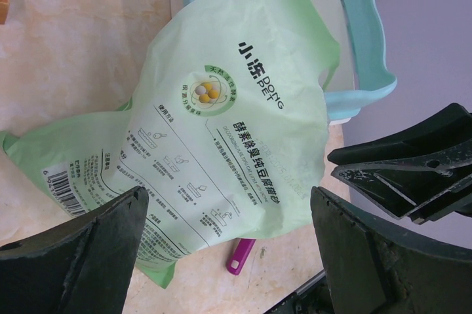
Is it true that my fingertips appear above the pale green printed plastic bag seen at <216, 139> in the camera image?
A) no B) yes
A
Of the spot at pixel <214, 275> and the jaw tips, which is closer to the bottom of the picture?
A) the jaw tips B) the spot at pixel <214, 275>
B
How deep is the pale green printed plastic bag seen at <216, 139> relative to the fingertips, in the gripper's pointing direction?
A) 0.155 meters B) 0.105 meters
B
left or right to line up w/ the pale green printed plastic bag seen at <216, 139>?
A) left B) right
A
